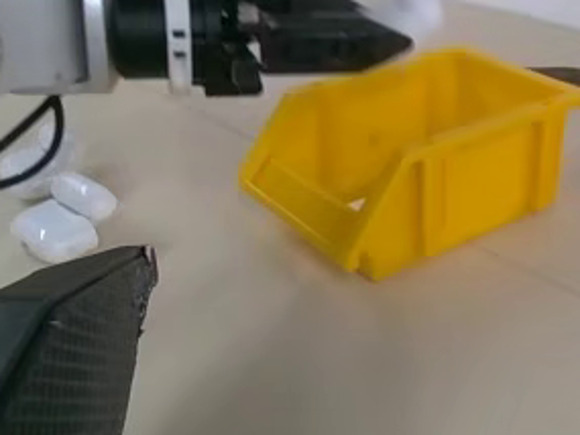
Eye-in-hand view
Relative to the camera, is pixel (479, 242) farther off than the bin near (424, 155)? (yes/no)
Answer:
Yes
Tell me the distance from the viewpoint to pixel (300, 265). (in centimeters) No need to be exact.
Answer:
51 centimeters
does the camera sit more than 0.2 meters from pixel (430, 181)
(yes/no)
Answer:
Yes
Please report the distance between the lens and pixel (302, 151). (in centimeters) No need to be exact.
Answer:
51 centimeters
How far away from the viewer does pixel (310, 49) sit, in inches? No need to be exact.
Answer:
16 inches
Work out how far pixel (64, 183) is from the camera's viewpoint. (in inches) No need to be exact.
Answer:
20 inches
